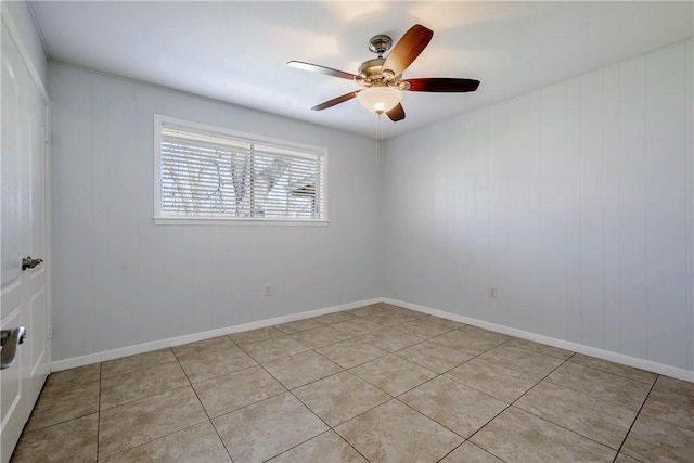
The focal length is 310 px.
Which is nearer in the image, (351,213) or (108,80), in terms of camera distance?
(108,80)

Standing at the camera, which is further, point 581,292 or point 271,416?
point 581,292

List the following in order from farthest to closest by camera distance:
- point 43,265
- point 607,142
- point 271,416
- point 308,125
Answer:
point 308,125
point 607,142
point 43,265
point 271,416

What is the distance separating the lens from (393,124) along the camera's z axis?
4078 mm

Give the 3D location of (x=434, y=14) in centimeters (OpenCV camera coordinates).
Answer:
(56, -139, 199)

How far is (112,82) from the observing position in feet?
8.91

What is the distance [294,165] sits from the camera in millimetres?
3914

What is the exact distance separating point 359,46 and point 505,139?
1.97 meters

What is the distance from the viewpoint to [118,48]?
2.34 metres

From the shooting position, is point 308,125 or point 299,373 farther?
point 308,125

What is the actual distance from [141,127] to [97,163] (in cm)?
49

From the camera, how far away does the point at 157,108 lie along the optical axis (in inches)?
115

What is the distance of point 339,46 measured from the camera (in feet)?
7.60

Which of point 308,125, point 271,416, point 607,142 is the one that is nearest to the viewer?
point 271,416

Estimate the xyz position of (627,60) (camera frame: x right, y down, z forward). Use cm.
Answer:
(229, -140, 254)

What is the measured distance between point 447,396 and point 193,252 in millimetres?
2620

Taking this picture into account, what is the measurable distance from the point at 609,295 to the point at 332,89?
122 inches

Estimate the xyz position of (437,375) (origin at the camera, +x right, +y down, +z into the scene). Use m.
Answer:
(0.70, 1.12, 2.41)

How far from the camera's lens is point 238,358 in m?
2.74

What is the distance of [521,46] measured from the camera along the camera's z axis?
2332 mm

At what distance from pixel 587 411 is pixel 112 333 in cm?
364

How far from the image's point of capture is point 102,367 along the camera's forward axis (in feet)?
8.38

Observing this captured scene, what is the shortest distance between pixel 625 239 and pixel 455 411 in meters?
2.05
